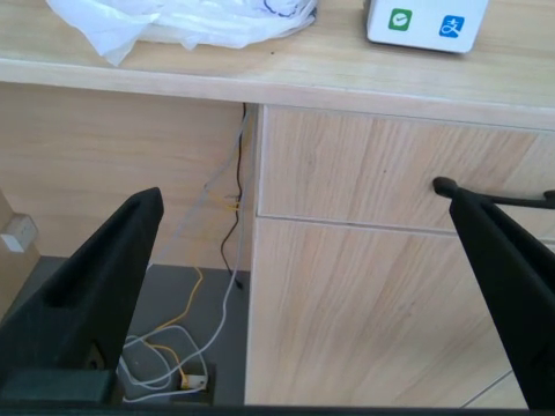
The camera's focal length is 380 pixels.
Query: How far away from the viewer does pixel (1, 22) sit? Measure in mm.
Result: Pixel (1, 22) sits about 352 mm away.
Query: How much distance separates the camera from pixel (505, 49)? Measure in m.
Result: It's roughly 0.379 m from the lens.
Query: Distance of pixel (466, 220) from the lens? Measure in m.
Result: Pixel (466, 220) sits about 0.125 m away.
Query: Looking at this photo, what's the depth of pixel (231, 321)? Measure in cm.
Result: 121.7 cm from the camera.
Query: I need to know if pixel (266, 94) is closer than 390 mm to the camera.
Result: Yes.
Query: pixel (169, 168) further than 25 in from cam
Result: Yes.
